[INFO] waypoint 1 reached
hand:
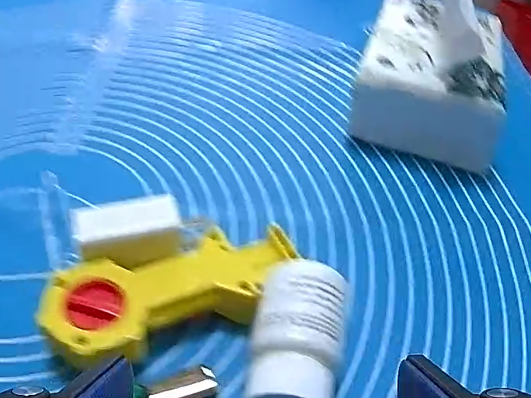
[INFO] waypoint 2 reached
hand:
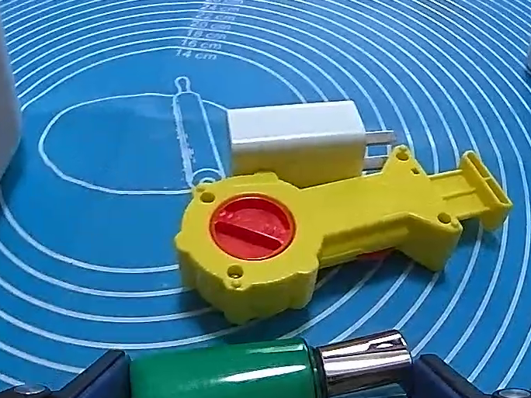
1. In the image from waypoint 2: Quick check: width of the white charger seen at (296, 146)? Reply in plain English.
1.1 inches, roughly.
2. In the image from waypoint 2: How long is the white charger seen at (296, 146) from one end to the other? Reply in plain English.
Looks like 1.9 inches.
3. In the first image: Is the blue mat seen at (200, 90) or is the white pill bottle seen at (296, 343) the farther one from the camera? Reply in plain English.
The blue mat.
